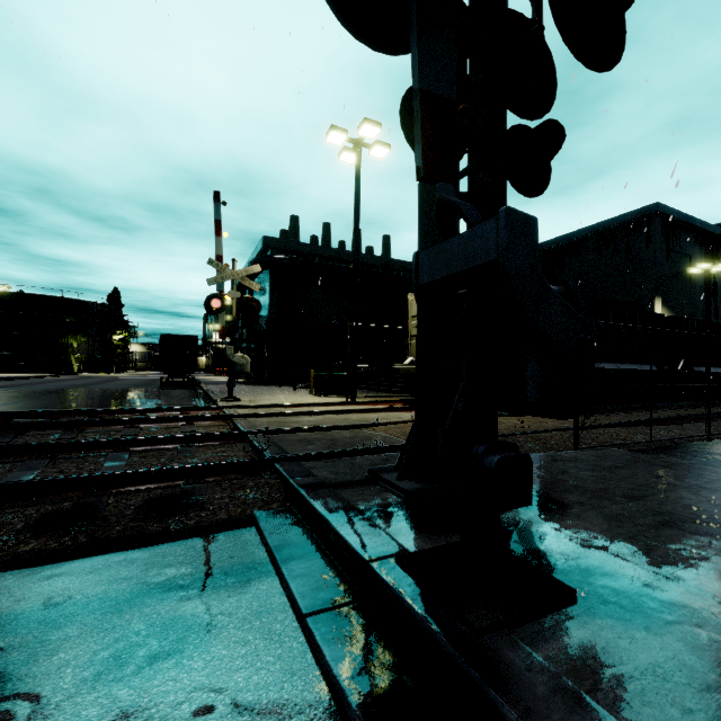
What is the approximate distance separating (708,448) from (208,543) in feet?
28.4

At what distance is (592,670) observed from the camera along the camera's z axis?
1454mm

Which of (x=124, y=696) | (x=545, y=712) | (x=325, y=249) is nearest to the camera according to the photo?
(x=545, y=712)

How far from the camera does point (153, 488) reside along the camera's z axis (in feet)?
12.8

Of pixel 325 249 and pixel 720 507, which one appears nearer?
pixel 720 507

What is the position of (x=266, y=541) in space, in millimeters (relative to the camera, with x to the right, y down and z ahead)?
(-765, 1470, 2932)

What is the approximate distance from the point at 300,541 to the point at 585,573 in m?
1.99

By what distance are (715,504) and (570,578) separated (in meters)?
2.48

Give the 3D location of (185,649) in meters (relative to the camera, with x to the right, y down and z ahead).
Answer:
(-0.91, 1.49, 1.86)

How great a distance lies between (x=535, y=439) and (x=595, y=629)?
4790mm

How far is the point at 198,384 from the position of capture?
26.6 metres

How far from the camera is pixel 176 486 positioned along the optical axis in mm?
3979

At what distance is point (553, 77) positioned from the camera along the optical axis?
109 inches

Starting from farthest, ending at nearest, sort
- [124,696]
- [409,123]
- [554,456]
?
[554,456] → [409,123] → [124,696]

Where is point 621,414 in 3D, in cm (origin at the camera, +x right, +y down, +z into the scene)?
(791, 162, 1093)

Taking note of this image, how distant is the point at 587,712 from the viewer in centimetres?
125

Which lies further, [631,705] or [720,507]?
[720,507]

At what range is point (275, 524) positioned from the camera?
322 centimetres

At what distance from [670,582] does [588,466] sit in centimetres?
286

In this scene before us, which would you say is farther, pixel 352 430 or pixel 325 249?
pixel 325 249

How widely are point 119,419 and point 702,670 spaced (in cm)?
872

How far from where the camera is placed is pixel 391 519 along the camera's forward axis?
289 cm

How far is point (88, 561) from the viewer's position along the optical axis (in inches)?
106
